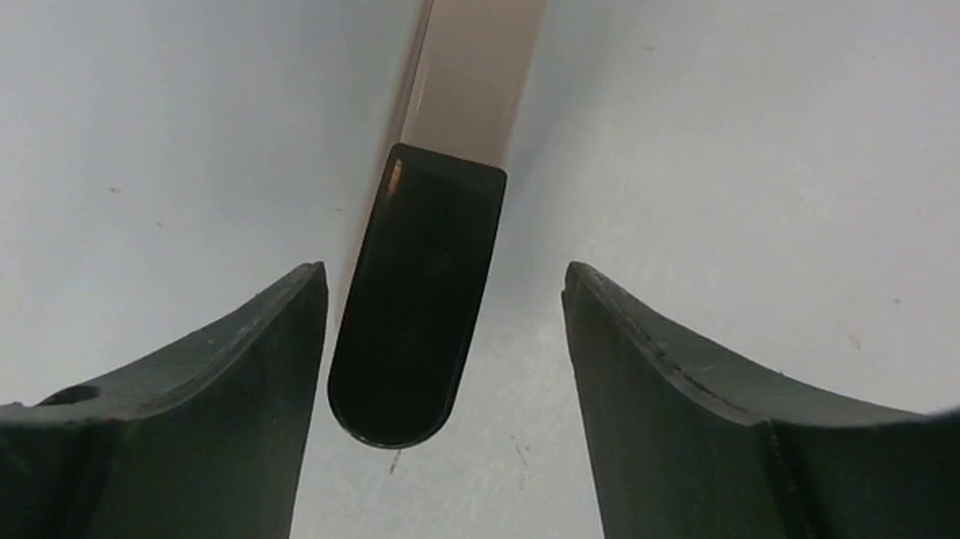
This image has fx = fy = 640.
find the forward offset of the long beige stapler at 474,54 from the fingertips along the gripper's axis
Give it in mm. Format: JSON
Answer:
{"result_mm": 34}
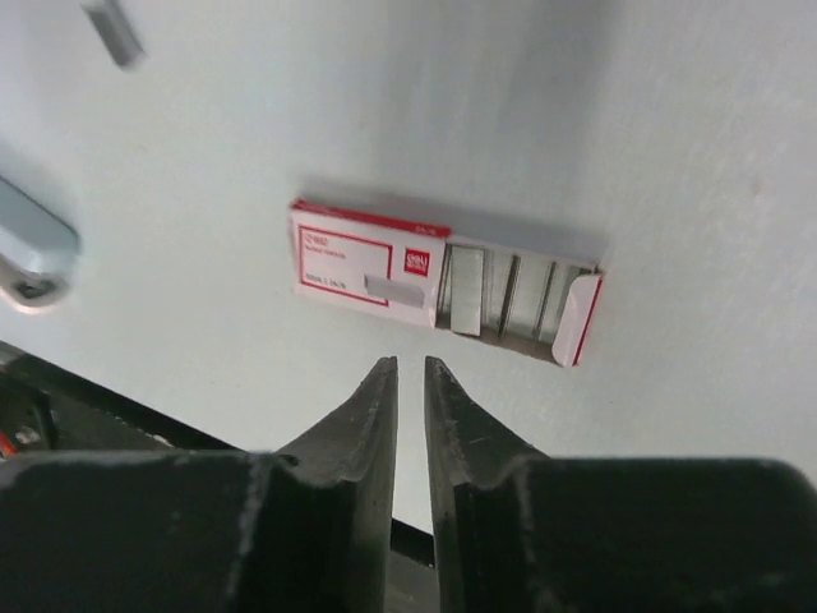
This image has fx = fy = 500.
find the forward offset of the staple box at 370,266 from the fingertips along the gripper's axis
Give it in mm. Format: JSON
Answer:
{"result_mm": 56}
